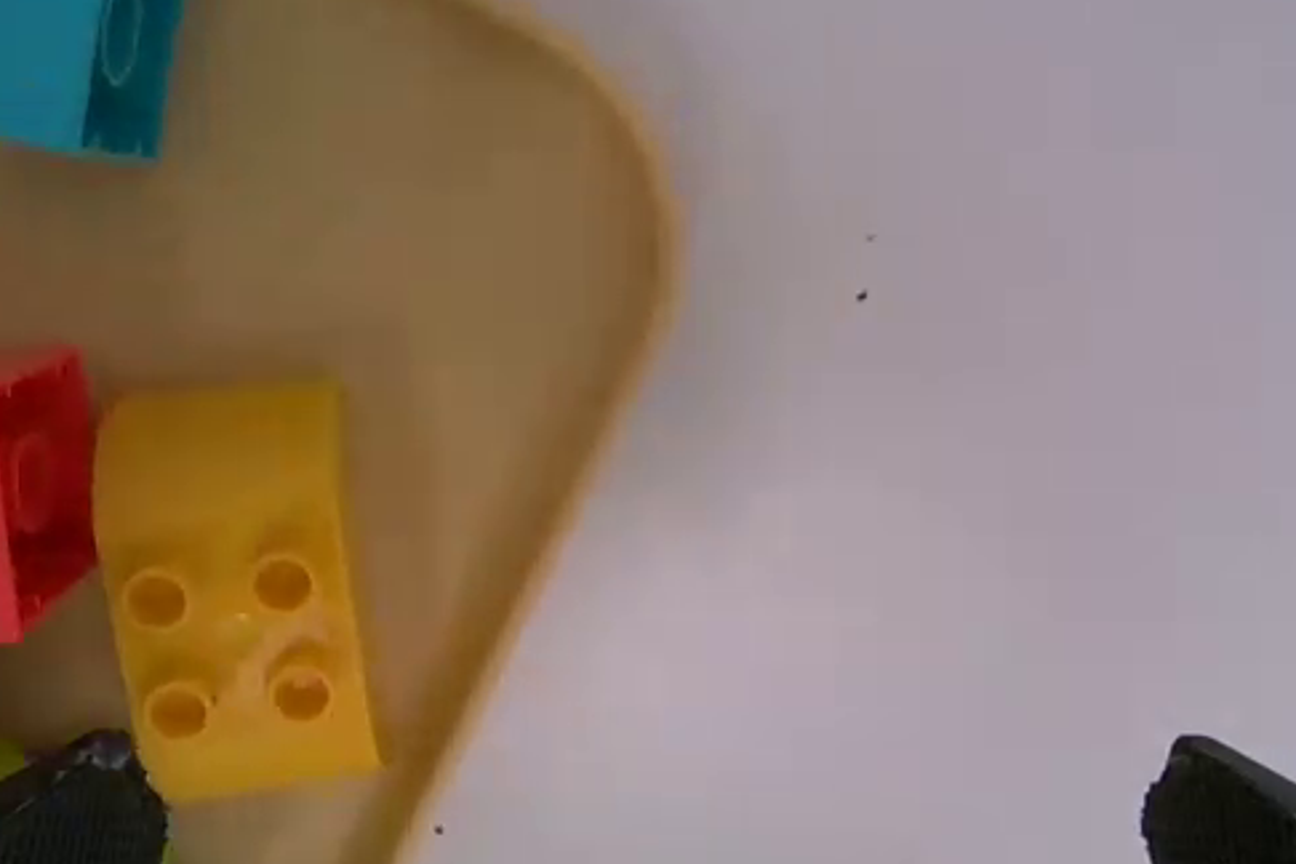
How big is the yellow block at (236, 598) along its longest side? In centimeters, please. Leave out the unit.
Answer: 5.8
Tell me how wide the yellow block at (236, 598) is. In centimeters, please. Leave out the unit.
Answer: 3.0
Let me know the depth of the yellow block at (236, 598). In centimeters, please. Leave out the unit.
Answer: 14.0
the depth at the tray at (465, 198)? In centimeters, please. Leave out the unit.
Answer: 15.4
